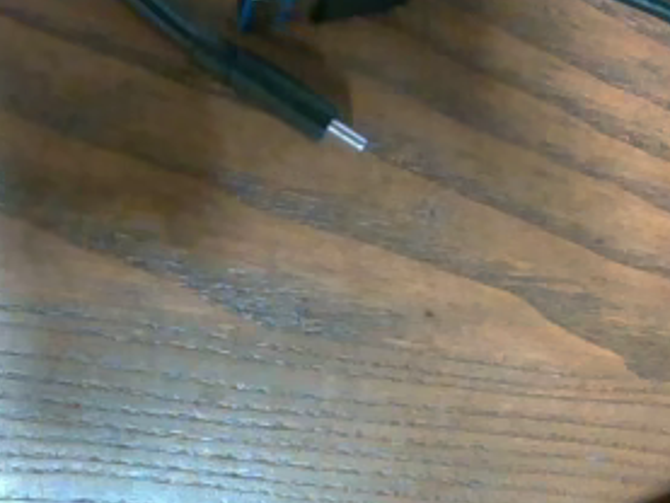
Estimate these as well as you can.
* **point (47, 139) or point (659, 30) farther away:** point (659, 30)
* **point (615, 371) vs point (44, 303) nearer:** point (44, 303)
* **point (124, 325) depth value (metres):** 0.143
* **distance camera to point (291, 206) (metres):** 0.147
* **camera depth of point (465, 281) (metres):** 0.157
